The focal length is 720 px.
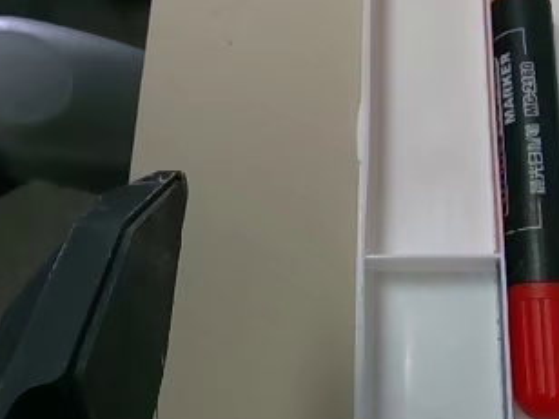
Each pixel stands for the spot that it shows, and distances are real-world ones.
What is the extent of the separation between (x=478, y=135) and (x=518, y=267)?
4.7cm

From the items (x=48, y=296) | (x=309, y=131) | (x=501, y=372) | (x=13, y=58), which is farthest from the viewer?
(x=13, y=58)

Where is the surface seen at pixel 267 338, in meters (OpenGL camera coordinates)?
(-0.003, -0.036, -0.208)

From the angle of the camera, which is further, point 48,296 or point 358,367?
point 358,367

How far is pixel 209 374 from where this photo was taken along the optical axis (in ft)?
0.682

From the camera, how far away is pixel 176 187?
117 mm

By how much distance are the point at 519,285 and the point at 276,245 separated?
0.236 ft

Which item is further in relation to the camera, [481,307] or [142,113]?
[142,113]

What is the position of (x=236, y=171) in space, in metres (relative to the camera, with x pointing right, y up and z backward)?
(-0.013, 0.012, -0.227)

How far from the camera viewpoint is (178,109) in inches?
9.42

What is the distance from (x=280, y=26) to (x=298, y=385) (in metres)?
0.118

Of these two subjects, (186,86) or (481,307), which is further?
(186,86)

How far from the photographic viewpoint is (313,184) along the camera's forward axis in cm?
22.0

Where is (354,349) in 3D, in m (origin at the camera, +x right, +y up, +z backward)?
(0.021, -0.039, -0.201)

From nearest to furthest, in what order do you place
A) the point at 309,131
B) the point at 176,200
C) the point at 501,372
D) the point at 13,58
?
the point at 176,200
the point at 501,372
the point at 309,131
the point at 13,58

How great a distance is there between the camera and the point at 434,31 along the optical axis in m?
0.225

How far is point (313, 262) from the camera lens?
0.212 m

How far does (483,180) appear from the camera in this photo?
0.206m

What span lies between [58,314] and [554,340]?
132 mm

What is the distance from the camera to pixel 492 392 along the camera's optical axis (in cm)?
18.5

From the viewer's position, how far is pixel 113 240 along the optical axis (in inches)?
3.85

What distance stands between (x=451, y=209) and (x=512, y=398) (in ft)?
0.178

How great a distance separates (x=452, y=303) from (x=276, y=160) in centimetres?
7.0
